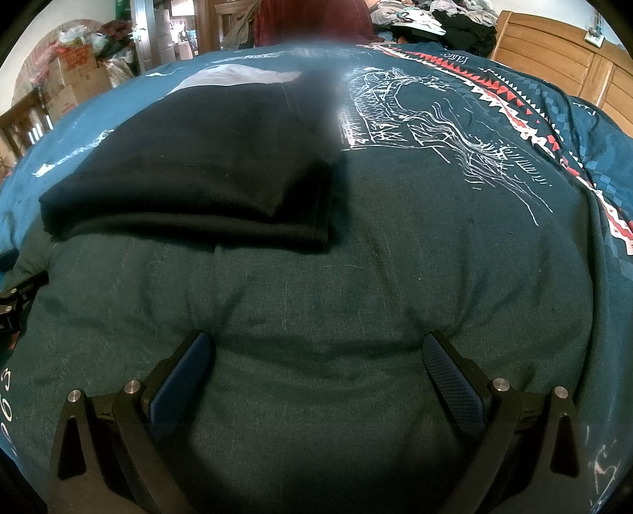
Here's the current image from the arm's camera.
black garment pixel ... (190, 162)
